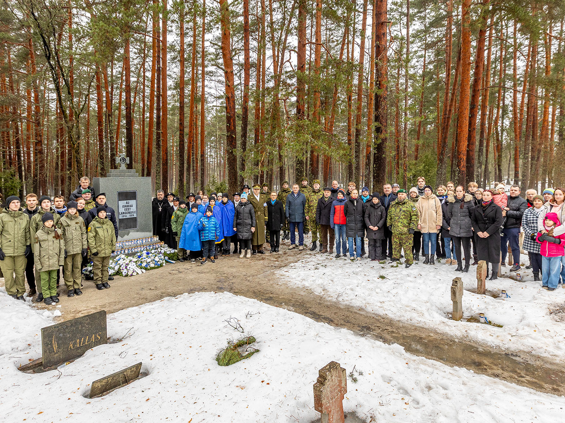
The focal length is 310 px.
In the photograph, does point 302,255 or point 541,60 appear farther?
point 541,60

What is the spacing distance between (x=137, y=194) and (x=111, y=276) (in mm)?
2910

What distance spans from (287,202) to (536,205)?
6399 mm

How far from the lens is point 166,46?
1685cm

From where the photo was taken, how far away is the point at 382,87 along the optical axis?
8.52 metres

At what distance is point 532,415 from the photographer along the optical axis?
267 cm

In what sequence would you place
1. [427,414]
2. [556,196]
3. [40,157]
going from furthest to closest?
1. [40,157]
2. [556,196]
3. [427,414]

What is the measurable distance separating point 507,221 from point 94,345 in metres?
8.03

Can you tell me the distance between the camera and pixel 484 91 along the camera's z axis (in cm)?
1597

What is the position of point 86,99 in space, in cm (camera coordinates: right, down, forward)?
(-698, -400, 1148)

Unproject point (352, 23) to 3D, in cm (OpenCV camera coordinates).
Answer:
(248, -656, 1060)

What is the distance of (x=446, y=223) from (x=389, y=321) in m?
3.36

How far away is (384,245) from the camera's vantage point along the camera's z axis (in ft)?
26.5

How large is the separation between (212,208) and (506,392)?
295 inches

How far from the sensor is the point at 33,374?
3665 mm

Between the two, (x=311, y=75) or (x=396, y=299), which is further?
(x=311, y=75)

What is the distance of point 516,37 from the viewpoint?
1437 cm

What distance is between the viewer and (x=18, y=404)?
10.0 ft

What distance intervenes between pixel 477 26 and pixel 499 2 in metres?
0.81

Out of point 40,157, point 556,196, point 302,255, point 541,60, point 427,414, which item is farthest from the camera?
point 40,157

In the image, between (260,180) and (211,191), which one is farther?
(260,180)

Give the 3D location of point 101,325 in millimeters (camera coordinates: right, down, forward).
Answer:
(-2434, 1546, 4333)

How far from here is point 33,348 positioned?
14.2 feet
